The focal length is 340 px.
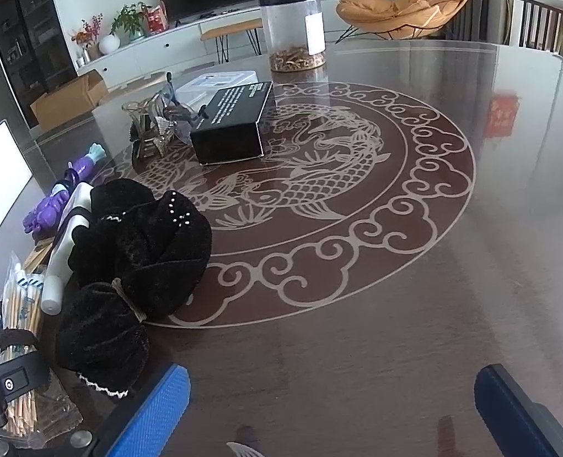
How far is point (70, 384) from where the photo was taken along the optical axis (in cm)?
15.2

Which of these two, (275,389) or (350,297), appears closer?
(275,389)

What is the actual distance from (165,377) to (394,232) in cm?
14.3

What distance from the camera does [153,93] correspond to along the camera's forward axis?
0.51 m

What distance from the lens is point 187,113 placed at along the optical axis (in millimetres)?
328

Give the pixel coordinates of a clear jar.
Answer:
[293,30]

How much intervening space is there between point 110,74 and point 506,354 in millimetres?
3246

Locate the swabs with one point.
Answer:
[20, 314]

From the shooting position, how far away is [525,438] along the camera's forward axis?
2.27 inches

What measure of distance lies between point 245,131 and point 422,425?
0.23 m

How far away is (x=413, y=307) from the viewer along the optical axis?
150 millimetres

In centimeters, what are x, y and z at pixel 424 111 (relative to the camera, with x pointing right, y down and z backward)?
(13.3, -11.7, -29.4)

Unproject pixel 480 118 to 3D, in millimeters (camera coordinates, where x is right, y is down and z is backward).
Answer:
(186, -113, -276)

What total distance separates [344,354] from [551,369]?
0.326ft

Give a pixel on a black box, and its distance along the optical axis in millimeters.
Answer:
(233, 121), 254 millimeters

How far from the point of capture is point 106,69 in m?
2.48

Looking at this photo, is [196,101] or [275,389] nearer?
[275,389]

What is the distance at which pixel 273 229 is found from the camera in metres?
0.21

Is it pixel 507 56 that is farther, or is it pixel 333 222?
pixel 507 56

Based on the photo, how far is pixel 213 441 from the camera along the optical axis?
121 mm
